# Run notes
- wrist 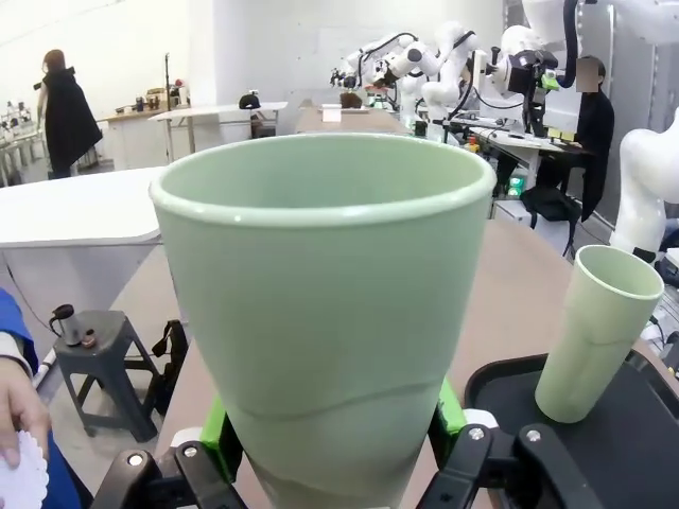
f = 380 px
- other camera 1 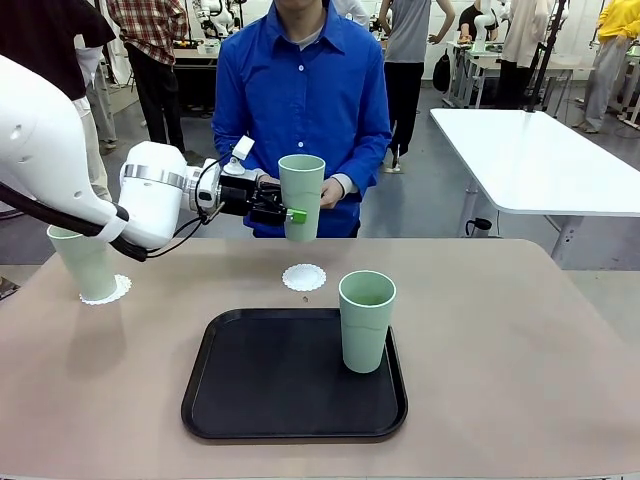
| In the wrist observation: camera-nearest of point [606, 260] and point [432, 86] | point [606, 260] |
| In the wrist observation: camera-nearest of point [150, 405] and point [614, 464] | point [614, 464] |
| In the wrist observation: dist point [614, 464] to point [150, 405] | 147.4 cm |
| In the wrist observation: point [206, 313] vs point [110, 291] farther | point [110, 291] |
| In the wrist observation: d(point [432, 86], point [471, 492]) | 199.1 cm |
